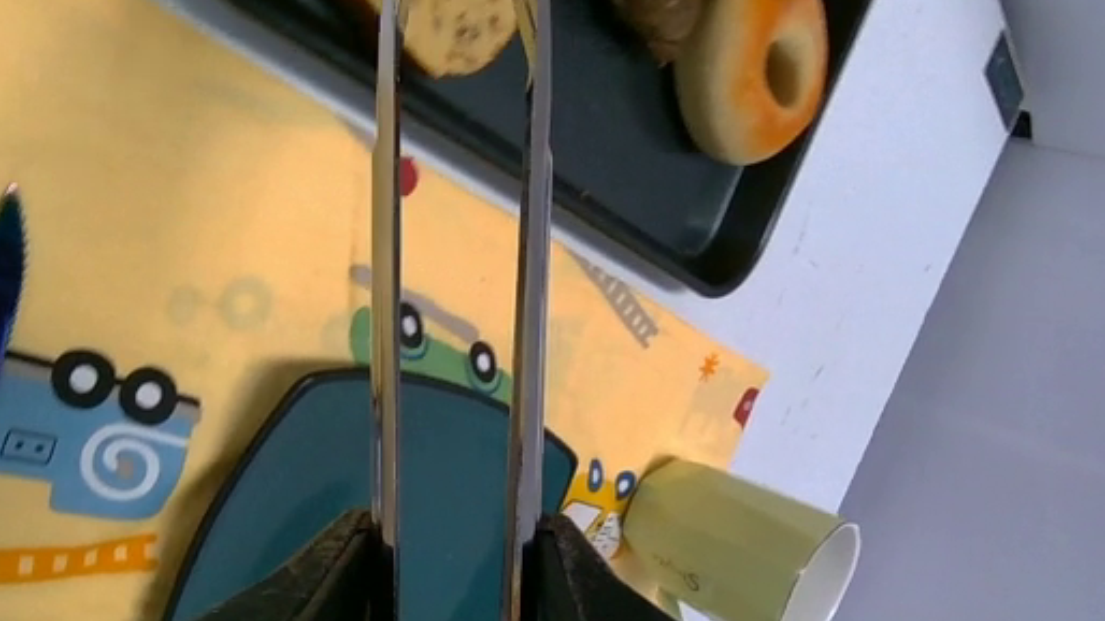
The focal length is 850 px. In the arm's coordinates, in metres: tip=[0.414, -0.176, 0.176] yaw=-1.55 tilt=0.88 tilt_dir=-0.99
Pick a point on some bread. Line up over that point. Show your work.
Bread: at (463, 20)
Spot straight below the gripper: (97, 328)
Gap right in the image: about 0.121 m
Gap up in the image: about 0.080 m
Image right, in the arm's axes = (cos(yaw), sin(yaw)) = (cos(-1.55), sin(-1.55)) = (0.021, -1.000)
Image up, in the arm's axes = (-sin(yaw), cos(yaw)) = (1.000, 0.021)
Move = gap right * image right + gap up * image up = 0.121 * (0.021, -1.000) + 0.080 * (1.000, 0.021) = (0.083, -0.119) m
New position = tip + move = (0.414, -0.176) + (0.083, -0.119) = (0.497, -0.295) m
Length of the move = sqrt(0.083^2 + (-0.119)^2) = 0.145 m
Lined up already (within 0.02 m)? 0.145 >= 0.02, so no
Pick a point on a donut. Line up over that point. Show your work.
Donut: at (753, 61)
Spot straight below the gripper: (97, 328)
Gap right in the image: about 0.272 m
Gap up in the image: about 0.063 m
Image right, in the arm's axes = (cos(yaw), sin(yaw)) = (cos(-1.55), sin(-1.55)) = (0.021, -1.000)
Image up, in the arm's axes = (-sin(yaw), cos(yaw)) = (1.000, 0.021)
Move = gap right * image right + gap up * image up = 0.272 * (0.021, -1.000) + 0.063 * (1.000, 0.021) = (0.069, -0.271) m
New position = tip + move = (0.414, -0.176) + (0.069, -0.271) = (0.483, -0.447) m
Length of the move = sqrt(0.069^2 + (-0.271)^2) = 0.280 m
Lined up already (within 0.02 m)? 0.280 >= 0.02, so no
